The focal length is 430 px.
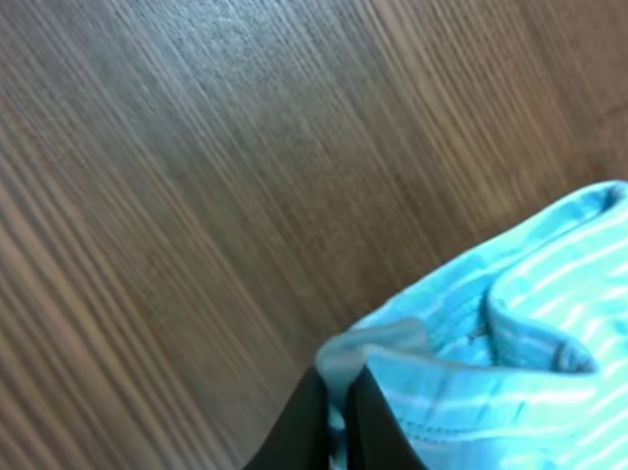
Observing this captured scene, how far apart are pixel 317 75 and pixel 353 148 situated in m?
0.027

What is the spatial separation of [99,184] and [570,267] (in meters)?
0.170

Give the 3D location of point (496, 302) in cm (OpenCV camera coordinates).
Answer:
(6.6, 2.5, 15.1)

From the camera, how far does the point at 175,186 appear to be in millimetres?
151

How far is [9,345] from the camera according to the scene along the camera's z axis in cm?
15.8

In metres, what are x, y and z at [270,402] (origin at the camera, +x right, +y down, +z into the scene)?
(-0.016, 0.063, 0.162)

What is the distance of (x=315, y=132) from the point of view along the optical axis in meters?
0.150

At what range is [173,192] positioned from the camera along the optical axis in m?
0.152

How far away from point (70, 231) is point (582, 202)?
7.22 inches

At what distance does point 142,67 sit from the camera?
5.77 inches

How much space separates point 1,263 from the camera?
15.4 cm

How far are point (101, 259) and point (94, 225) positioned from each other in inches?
0.48

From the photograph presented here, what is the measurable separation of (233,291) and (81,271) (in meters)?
0.053

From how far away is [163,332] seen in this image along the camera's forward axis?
6.22 inches

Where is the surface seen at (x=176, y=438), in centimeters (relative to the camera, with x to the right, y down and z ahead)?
(-5.1, 7.7, 16.3)

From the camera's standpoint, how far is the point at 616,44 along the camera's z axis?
148 mm

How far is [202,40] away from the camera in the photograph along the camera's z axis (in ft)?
0.477

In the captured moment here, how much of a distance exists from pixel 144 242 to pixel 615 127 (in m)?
0.177
